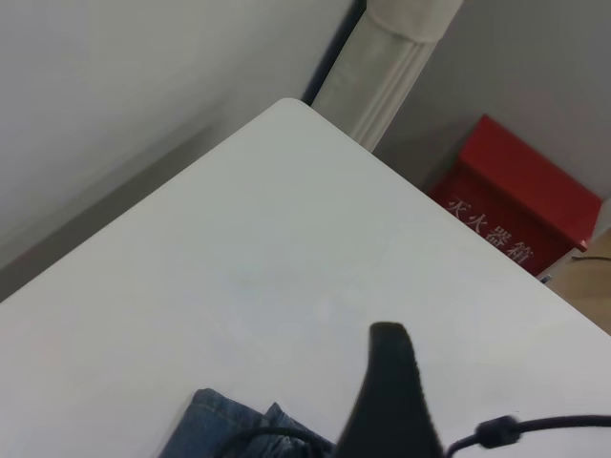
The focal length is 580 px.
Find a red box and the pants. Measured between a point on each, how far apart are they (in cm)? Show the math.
Red box: pixel (519, 205), depth ≈ 141.9 cm
Pants: pixel (215, 424), depth ≈ 50.2 cm
Difference in the image plane ≈ 62.9 cm
Depth difference = 141.9 - 50.2 = 91.7 cm
Distance = sqrt(difference in the image plane^2 + depth difference^2) = sqrt(62.9^2 + 91.7^2) = 111.2 cm
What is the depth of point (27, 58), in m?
0.440
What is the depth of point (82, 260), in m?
0.551
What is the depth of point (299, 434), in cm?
51.1
